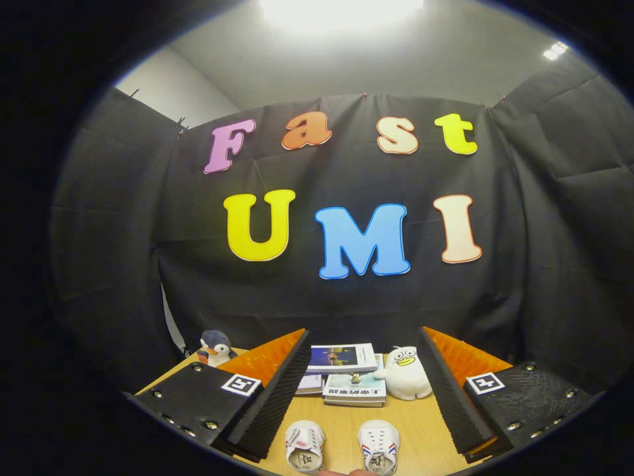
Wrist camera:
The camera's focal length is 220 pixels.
### Hey, which is nearer the camera, the spot at <228, 365> or the little toy penguin seen at <215, 346>?
spot at <228, 365>

### In this picture, how far from the camera is the white toy duck seen at <407, 373>? Measure in m. Digits only.
0.410

### Please tell me the depth of the spot at <201, 156> as seen from the camera. Measure in m. Digits only.
1.057

### i need the depth for the spot at <515, 147>
Measure in m. Digits only.
0.611

